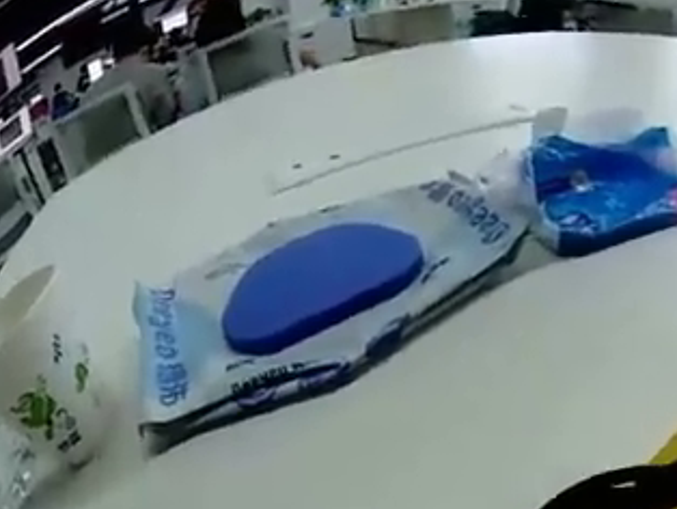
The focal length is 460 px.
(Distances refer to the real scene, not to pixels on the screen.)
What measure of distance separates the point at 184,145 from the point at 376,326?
0.567 m

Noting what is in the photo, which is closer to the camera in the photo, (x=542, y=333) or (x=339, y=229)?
(x=542, y=333)

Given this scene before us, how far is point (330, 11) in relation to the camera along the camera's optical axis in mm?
3127

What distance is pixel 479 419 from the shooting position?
0.517 feet

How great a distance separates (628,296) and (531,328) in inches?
2.20

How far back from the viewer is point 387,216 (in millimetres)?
277

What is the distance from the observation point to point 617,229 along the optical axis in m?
0.222

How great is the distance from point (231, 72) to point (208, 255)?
1944mm

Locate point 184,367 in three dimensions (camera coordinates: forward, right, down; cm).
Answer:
(21.9, -8.1, 5.0)

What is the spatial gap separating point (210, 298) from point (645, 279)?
9.40 inches

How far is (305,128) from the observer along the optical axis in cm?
53.1

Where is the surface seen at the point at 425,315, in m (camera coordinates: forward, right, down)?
(0.206, 0.040, 0.028)

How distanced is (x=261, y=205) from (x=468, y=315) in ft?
0.723

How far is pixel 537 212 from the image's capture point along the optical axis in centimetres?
22.6

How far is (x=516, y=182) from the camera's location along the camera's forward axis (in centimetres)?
24.3

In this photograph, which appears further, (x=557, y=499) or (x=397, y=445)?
(x=397, y=445)

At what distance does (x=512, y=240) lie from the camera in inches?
8.47

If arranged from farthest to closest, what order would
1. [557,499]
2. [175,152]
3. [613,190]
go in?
[175,152], [613,190], [557,499]

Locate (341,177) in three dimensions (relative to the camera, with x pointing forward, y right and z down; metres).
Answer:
(0.376, 0.000, -0.063)

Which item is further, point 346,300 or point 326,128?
point 326,128

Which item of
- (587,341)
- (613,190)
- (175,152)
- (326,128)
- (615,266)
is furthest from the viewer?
(175,152)

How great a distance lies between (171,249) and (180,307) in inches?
4.79

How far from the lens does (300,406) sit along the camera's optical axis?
189mm
